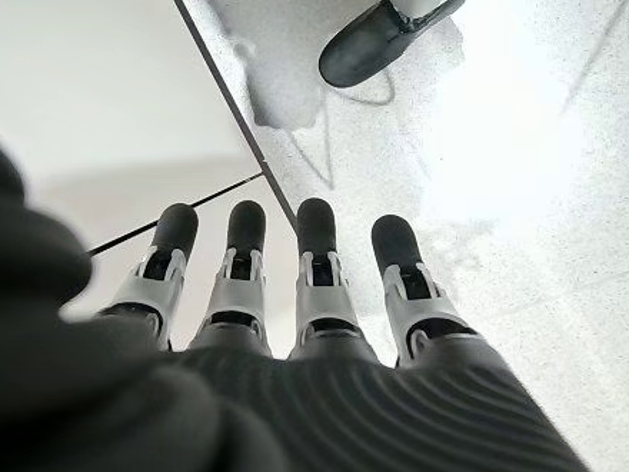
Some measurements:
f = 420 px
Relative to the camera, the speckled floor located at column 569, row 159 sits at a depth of 21 inches.
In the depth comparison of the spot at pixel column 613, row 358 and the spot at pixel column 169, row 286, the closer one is the spot at pixel column 169, row 286.
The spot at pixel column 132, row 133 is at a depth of 12 inches.
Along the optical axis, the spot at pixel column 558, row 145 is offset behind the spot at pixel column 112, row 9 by 7 inches.
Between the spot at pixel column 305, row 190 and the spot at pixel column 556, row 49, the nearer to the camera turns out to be the spot at pixel column 556, row 49.
